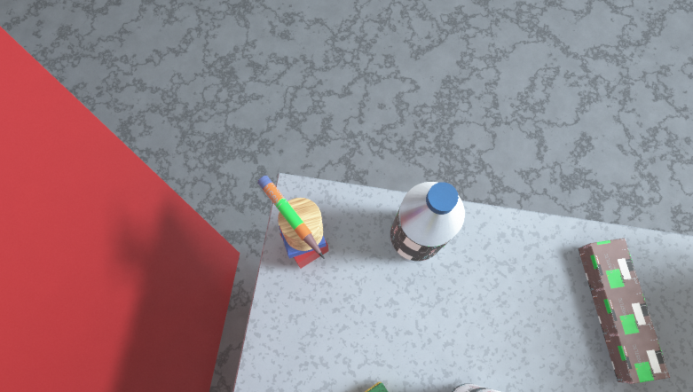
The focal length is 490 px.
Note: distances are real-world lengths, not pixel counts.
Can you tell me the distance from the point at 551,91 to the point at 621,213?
1.536 feet

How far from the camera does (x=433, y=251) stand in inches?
22.91

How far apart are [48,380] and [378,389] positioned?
41.1 cm

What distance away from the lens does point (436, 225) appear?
51.2 centimetres

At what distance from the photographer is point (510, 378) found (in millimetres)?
614

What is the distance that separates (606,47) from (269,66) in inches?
47.35

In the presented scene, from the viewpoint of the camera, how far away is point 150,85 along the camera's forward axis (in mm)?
1704

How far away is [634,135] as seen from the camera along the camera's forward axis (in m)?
1.67

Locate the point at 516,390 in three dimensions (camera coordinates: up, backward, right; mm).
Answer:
(-241, -610, 211)

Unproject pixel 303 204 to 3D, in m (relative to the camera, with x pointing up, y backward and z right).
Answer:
(-0.009, -0.538, -0.047)

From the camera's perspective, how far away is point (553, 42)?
69.97 inches

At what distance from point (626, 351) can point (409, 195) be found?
1.082ft

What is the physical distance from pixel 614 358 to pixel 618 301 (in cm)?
7.2

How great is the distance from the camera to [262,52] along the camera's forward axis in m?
1.75

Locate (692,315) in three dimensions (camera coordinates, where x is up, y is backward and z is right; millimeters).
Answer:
(-154, -640, 446)

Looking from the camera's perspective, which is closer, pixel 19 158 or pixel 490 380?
pixel 19 158

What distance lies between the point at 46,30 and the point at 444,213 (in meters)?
1.84

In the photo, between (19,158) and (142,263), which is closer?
(19,158)

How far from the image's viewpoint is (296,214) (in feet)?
1.72

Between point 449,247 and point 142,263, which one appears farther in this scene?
point 142,263

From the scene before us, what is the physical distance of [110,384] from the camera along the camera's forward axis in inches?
30.62

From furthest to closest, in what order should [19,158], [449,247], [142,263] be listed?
1. [142,263]
2. [449,247]
3. [19,158]

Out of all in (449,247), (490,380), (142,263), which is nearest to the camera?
(490,380)
